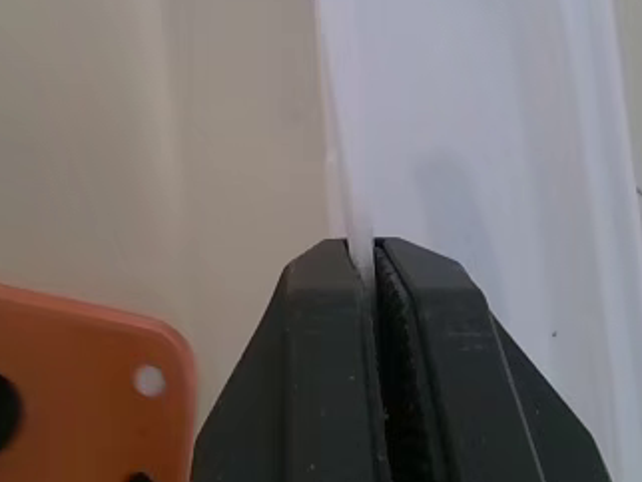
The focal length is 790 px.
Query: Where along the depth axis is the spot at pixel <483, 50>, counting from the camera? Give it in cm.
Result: approx. 15.5 cm
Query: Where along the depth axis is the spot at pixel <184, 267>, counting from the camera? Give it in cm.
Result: approx. 18.1 cm
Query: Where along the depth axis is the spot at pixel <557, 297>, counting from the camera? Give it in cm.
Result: approx. 16.2 cm
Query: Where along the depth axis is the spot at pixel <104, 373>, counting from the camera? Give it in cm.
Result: approx. 14.6 cm
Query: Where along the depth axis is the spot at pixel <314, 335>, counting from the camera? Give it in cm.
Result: approx. 7.2 cm
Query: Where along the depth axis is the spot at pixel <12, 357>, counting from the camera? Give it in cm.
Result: approx. 13.5 cm
